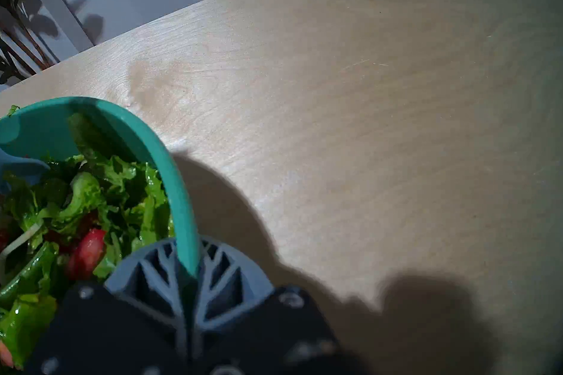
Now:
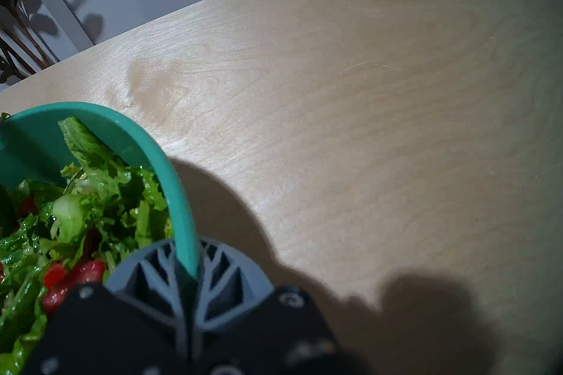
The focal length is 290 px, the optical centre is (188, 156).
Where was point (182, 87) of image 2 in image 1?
[182, 87]
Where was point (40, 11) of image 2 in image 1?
[40, 12]
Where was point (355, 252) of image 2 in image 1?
[354, 248]
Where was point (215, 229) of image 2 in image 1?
[216, 227]
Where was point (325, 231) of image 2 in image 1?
[323, 228]
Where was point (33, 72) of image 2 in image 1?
[33, 72]
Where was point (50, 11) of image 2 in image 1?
[50, 12]
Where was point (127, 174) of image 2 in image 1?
[132, 171]
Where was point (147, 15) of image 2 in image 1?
[147, 15]
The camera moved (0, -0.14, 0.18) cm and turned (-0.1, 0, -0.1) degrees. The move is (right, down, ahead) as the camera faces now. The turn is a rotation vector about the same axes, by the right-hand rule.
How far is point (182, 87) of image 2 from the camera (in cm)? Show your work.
In image 1: (182, 87)
Lens distortion: small
With the camera's turn undone = (182, 87) rotated by (0.1, 0, 0.1) degrees = (182, 86)
Shift in y = 86 - 87 = -1 px, too small to triangulate
Estimated depth: about 26.6 cm
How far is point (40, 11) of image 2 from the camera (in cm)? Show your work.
In image 1: (40, 12)
Lens distortion: too large to triangulate
Estimated depth: about 122.0 cm
